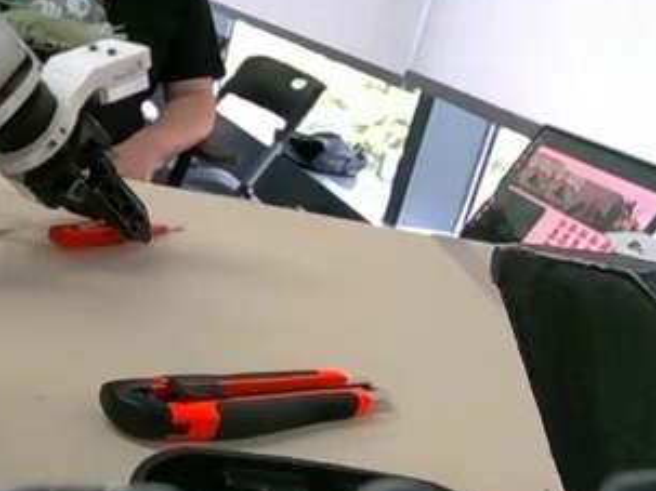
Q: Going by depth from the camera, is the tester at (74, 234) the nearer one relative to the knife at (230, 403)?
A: No
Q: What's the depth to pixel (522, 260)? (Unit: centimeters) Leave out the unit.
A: 10.3
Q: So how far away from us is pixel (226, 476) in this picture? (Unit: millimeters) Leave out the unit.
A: 316
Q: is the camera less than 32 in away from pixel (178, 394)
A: Yes
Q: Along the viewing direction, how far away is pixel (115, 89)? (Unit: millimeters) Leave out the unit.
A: 519
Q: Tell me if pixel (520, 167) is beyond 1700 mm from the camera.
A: No
